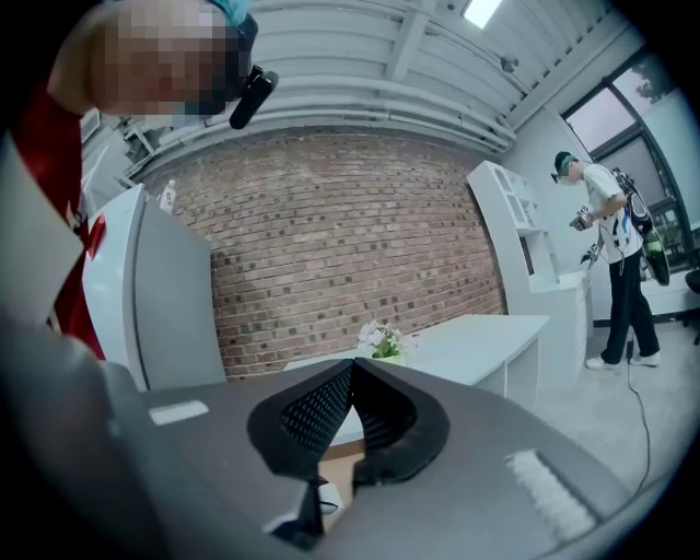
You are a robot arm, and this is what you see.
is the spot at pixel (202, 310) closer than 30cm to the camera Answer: No
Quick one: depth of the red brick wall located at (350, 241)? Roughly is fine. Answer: Approx. 99cm
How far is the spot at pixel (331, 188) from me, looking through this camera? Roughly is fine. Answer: Approx. 103cm
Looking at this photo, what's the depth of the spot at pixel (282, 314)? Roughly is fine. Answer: Approx. 86cm
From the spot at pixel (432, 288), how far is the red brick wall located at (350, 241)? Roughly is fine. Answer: Approx. 62cm
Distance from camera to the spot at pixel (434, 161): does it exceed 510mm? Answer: Yes
